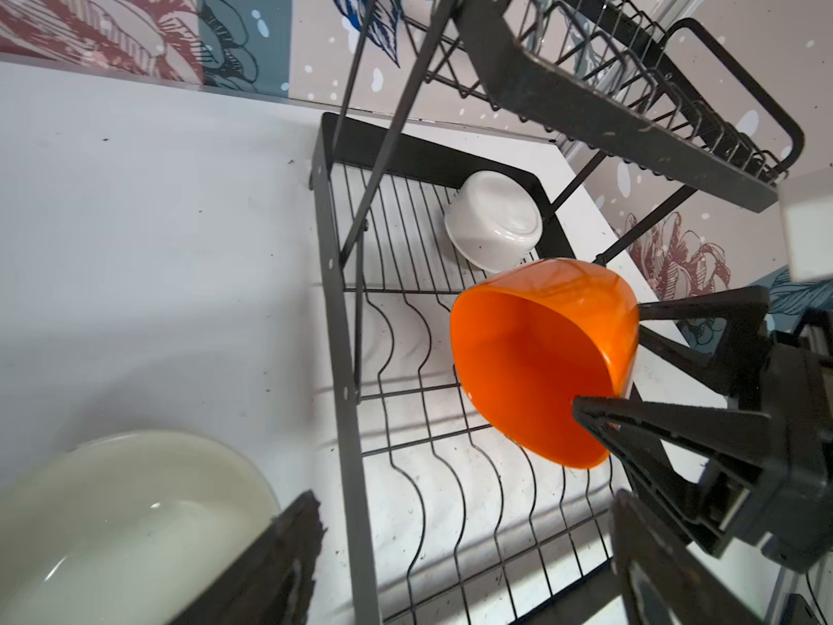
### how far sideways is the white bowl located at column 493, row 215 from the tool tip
0.037 metres to the right

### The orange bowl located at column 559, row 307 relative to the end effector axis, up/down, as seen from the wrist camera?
0.011 metres up

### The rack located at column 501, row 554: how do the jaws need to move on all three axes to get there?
0.032 metres to the right / 0.197 metres down / 0.101 metres forward

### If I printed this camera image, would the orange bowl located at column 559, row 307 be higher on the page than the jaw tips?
yes

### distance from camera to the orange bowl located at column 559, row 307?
0.169 metres

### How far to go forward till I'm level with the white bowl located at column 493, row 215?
0.303 metres

